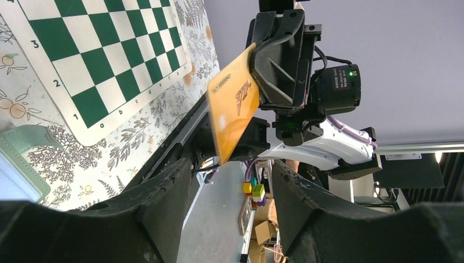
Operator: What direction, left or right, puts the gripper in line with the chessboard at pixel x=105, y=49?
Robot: left
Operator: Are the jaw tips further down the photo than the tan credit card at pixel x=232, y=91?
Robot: yes
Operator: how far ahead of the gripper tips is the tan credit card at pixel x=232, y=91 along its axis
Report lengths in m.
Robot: around 0.032 m
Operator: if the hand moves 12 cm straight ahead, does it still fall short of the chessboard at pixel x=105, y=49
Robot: yes
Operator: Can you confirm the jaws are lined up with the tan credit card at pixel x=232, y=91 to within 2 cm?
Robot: no
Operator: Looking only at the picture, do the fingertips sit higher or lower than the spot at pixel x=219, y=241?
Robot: higher
